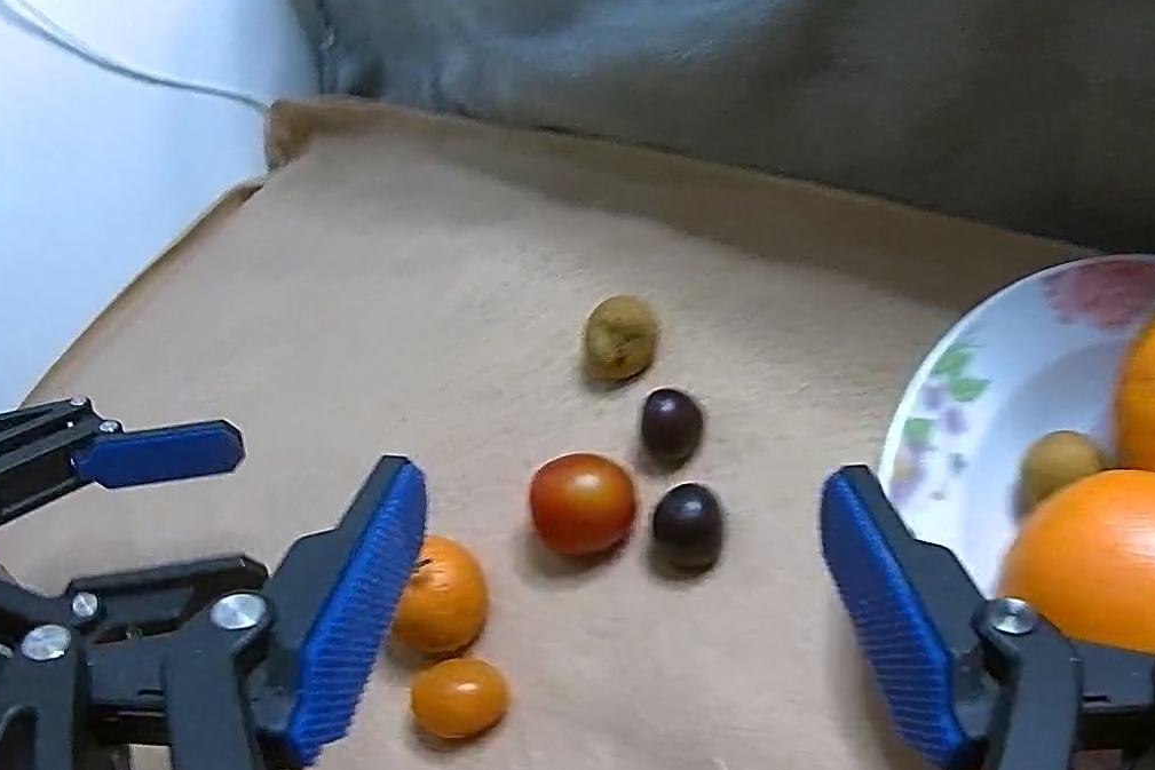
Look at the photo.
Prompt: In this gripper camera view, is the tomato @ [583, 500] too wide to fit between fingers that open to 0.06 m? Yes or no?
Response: No

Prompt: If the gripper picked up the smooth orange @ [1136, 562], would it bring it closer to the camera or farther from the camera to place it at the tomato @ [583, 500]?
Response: farther

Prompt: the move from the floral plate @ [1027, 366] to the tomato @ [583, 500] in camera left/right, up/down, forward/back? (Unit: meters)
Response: left 0.136, down 0.038 and forward 0.010

